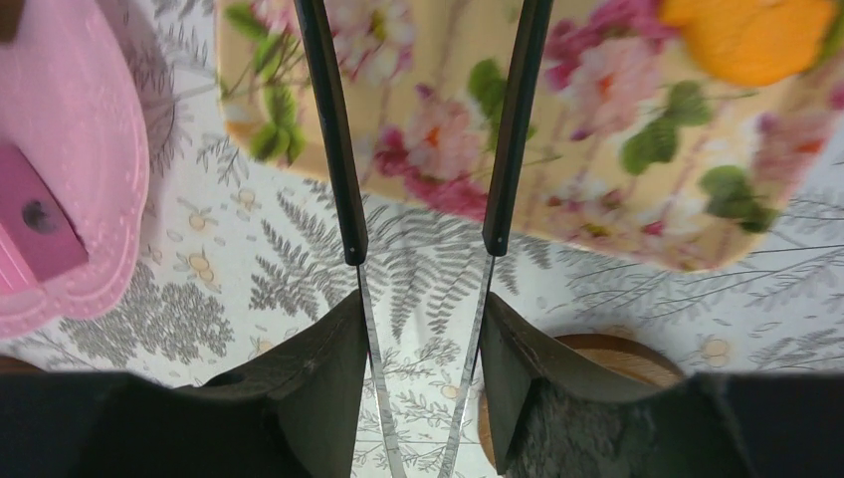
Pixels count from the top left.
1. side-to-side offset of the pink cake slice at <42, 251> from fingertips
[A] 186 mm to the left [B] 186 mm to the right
A
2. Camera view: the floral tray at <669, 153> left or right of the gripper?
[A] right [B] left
A
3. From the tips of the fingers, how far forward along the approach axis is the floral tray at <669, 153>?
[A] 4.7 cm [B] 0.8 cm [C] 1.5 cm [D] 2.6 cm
A
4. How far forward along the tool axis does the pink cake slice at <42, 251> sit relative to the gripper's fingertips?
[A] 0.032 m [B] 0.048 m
B
